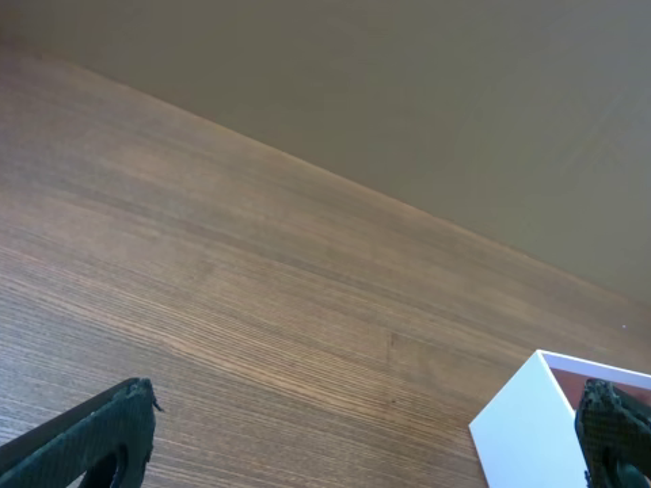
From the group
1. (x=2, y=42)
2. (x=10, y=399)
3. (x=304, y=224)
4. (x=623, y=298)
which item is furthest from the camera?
(x=623, y=298)

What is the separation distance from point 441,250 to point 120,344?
1.268 ft

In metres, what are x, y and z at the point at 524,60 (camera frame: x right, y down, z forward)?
(0.237, -0.219, 0.502)

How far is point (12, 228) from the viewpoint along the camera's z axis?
13.29 inches

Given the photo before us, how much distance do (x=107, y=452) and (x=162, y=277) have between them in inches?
11.01

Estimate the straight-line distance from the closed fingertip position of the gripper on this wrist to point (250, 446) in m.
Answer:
0.20

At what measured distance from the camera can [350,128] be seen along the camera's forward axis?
0.59 metres

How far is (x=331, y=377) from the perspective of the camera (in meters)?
0.33

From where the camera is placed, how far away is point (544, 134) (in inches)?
21.45

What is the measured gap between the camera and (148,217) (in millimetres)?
402

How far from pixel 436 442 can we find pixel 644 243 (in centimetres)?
50.7

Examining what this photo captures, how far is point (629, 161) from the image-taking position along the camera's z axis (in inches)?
21.29

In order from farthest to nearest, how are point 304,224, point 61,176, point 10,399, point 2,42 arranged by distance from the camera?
point 2,42 → point 304,224 → point 61,176 → point 10,399

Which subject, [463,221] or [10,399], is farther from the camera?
[463,221]

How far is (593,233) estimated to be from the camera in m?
0.61

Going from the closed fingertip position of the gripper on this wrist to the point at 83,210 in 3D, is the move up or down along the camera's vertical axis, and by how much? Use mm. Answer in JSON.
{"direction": "up", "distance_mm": 61}

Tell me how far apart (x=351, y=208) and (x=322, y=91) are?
15.6 cm

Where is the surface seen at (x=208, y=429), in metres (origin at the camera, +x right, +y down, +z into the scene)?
(-0.068, 0.108, 0.263)

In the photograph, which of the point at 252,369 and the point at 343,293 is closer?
the point at 252,369

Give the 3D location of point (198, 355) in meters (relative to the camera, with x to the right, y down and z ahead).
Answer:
(-0.084, 0.075, 0.303)

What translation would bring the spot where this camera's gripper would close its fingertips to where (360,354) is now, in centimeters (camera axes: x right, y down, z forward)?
(2.0, 5.5, 26.0)

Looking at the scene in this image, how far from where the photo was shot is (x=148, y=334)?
0.995ft

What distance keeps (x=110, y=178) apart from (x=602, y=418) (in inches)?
17.48

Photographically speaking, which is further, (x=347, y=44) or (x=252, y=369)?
(x=347, y=44)

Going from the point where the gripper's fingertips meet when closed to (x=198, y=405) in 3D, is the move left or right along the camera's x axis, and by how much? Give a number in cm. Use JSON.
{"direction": "left", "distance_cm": 8.4}

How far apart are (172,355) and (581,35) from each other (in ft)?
1.74

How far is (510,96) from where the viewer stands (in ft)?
1.73
